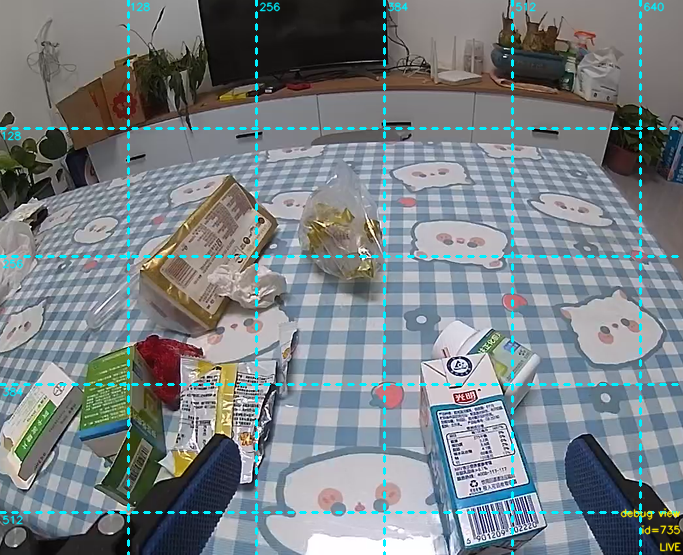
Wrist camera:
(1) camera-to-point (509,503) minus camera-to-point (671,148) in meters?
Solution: -1.220
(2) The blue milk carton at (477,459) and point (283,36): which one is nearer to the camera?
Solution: blue milk carton at (477,459)
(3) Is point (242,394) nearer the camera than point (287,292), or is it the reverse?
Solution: point (242,394)
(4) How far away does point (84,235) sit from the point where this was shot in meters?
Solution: 0.548
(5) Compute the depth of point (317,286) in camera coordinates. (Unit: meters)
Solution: 0.378
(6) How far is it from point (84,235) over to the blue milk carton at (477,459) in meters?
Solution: 0.632
